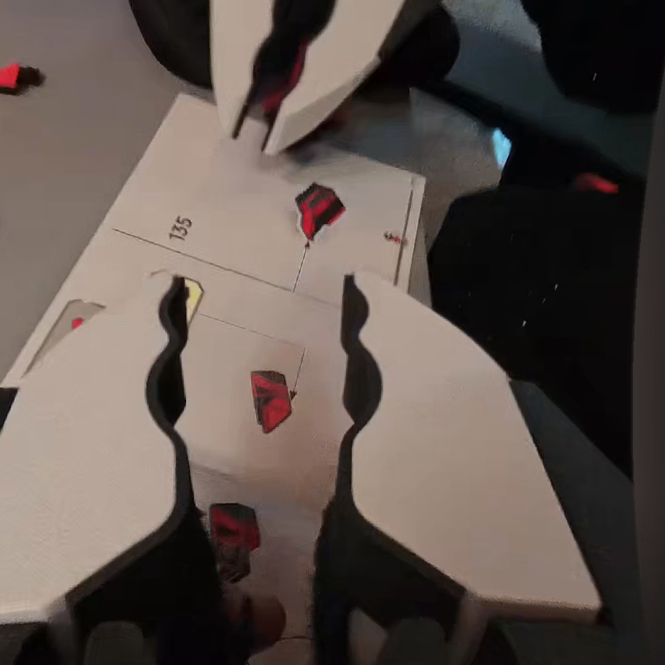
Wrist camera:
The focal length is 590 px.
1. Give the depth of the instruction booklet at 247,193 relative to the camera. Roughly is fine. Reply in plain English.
254 mm, roughly.
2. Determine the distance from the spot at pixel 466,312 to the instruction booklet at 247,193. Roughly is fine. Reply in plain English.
They're about 108 mm apart.
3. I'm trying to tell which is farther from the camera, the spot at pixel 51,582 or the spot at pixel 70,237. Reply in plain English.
I think the spot at pixel 70,237.
